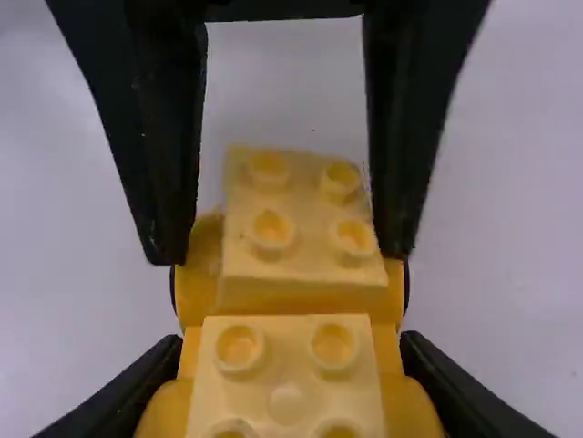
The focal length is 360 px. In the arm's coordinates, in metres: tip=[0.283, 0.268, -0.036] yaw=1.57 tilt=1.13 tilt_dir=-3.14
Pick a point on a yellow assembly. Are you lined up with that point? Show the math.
Yellow assembly: pixel (286, 397)
Spot straight below the gripper: (295, 354)
Error right in the image: about -0.001 m
Error up in the image: about -0.017 m
Image right, in the arm's axes = (cos(yaw), sin(yaw)) = (cos(1.57), sin(1.57)) = (0.001, 1.000)
Image up, in the arm's axes = (-sin(yaw), cos(yaw)) = (-1.000, 0.001)
Move = error right * image right + error up * image up = -0.001 * (0.001, 1.000) + (-0.017) * (-1.000, 0.001) = (0.017, -0.001) m
New position = tip + move = (0.283, 0.268) + (0.017, -0.001) = (0.300, 0.267) m
Distance to move = sqrt(0.017^2 + (-0.001)^2) = 0.017 m
Lined up (within 0.02 m)? 0.017 < 0.02, so yes
